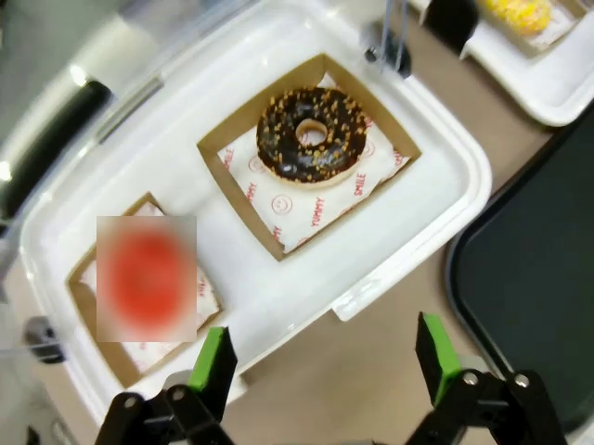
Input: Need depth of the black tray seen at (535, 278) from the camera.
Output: Roughly 24.7 centimeters.
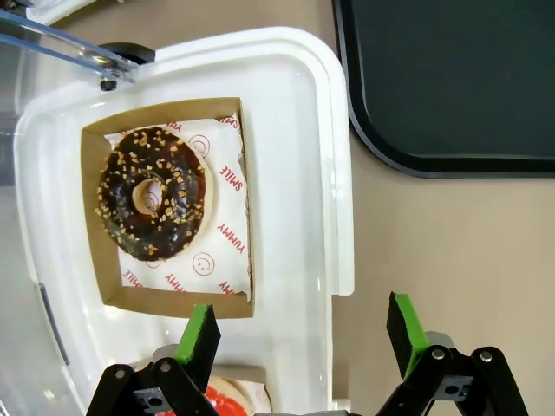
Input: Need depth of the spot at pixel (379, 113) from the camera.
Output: Roughly 20.1 centimeters.
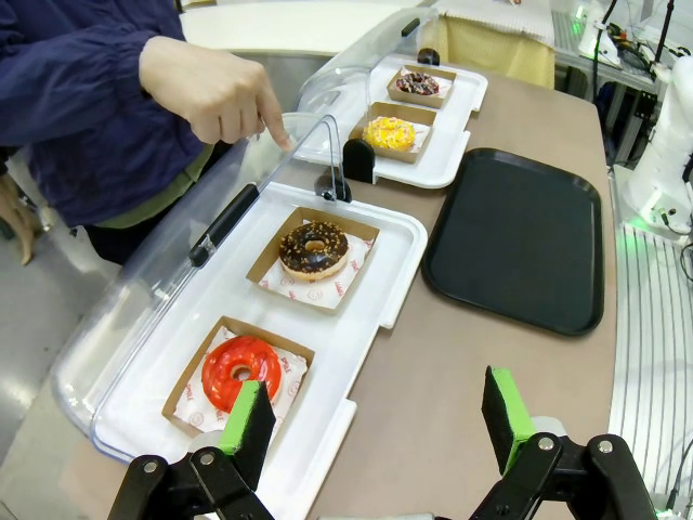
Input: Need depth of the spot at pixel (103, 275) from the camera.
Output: Roughly 174.5 centimeters.
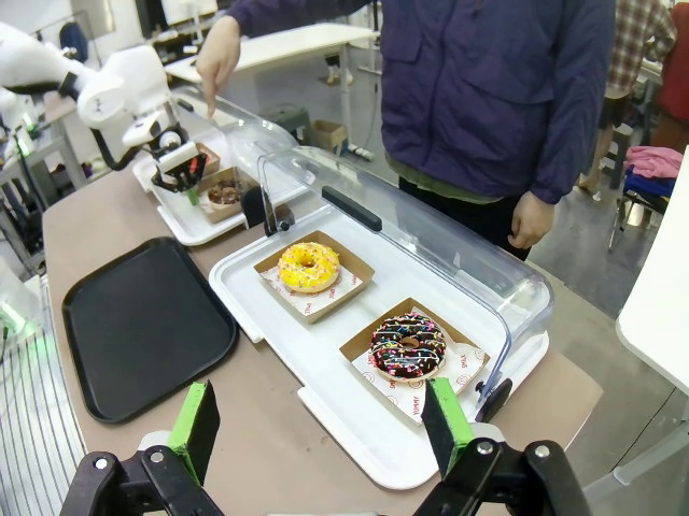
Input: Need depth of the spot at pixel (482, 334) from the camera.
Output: Roughly 49.9 centimeters.
